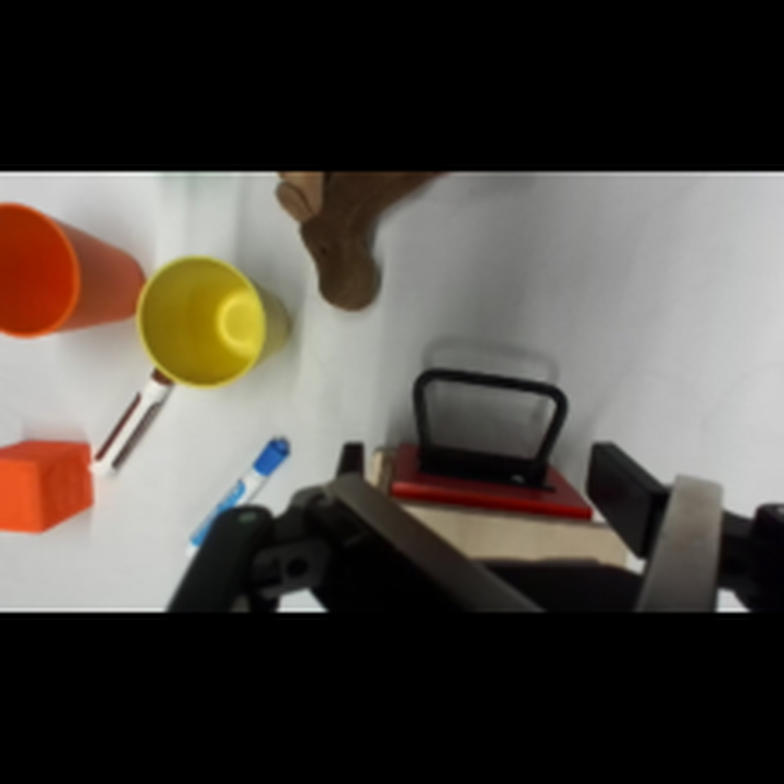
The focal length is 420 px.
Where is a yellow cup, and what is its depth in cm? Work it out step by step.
Position in the image: (201, 323)
Endpoints: (156, 273), (250, 367)
Size in the image = sqrt((250 - 156)^2 + (367 - 273)^2) = 133 px
Real size: about 9.4 cm
Distance from the camera = focal length * real size / size in the image = 420 * 9.4 / 133 = 29.7 cm
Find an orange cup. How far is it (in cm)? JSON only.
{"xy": [54, 274], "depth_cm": 31.4}
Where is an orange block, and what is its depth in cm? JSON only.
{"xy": [43, 484], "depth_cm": 31.9}
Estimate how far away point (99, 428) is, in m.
0.36
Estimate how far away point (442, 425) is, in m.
0.34
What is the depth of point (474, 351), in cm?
32.8
